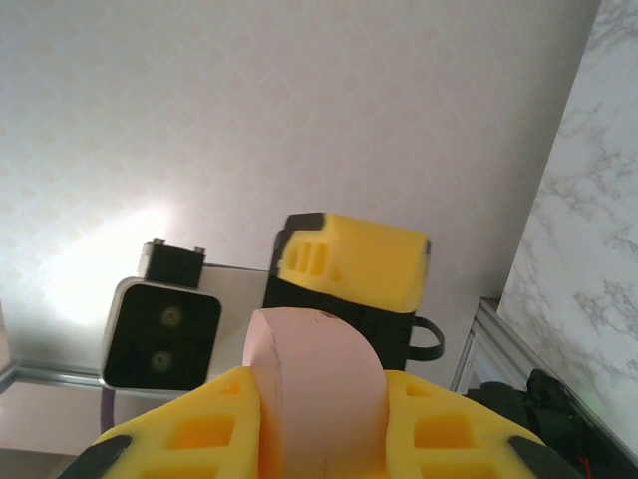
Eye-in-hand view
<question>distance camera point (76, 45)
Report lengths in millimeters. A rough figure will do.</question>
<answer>610 mm</answer>
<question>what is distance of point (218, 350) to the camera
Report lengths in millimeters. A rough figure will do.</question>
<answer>171 mm</answer>
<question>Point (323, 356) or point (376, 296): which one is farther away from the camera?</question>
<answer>point (376, 296)</answer>
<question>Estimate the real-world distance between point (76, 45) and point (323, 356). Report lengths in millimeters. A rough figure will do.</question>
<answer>736 mm</answer>
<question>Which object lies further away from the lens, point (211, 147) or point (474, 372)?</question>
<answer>point (474, 372)</answer>
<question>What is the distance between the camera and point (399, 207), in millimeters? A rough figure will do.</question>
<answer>716 mm</answer>
